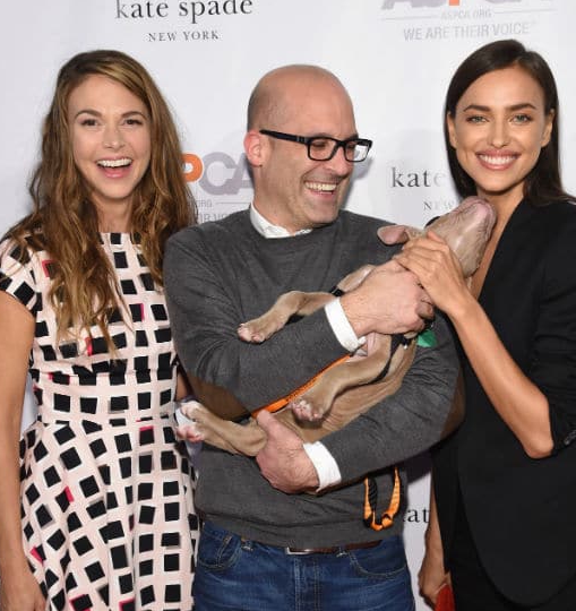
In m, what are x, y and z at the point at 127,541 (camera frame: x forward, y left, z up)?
(2.52, 0.48, -0.70)

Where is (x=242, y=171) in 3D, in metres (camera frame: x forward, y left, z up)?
(3.35, 0.18, 0.52)

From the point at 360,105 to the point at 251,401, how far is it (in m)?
1.55

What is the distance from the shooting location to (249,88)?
3302mm

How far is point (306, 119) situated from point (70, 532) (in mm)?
1370

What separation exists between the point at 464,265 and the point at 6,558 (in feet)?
5.09

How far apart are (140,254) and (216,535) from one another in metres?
0.89

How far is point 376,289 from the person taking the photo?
2150mm

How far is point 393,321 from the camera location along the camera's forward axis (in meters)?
2.18

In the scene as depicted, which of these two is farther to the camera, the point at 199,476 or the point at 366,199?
the point at 366,199

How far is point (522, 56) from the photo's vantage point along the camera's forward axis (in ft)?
7.83

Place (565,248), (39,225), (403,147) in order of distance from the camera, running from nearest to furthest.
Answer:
(565,248) < (39,225) < (403,147)

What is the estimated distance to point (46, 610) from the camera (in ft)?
8.14

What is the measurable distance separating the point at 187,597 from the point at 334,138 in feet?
4.72

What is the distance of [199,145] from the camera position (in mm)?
3356

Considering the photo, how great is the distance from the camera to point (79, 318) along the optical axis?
245 cm

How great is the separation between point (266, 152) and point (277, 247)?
0.27m

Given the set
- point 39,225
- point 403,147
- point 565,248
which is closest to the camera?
point 565,248

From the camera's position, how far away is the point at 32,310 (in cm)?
246

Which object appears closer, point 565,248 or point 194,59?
point 565,248

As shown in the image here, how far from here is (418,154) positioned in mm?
3245

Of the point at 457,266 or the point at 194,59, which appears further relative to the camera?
the point at 194,59

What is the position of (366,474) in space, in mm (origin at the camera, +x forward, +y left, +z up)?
(2174, -201, -435)
